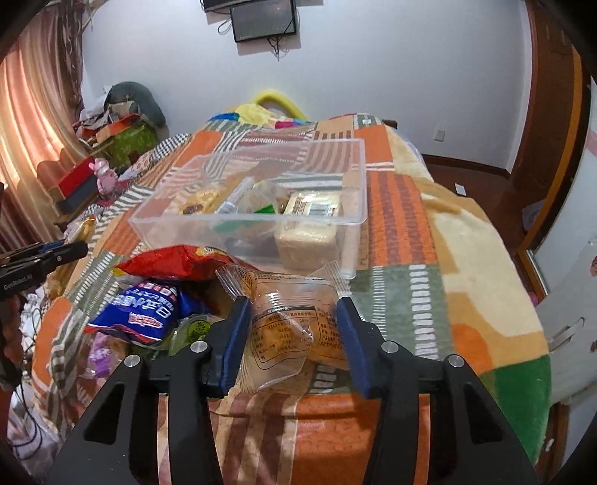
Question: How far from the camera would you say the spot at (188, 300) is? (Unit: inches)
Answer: 6.3

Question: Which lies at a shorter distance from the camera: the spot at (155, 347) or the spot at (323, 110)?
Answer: spot at (155, 347)

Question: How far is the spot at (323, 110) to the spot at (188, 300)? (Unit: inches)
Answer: 61.7

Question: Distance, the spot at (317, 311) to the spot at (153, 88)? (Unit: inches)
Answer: 78.2

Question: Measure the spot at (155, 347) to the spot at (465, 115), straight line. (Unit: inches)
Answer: 79.2

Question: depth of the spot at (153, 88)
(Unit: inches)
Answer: 47.8

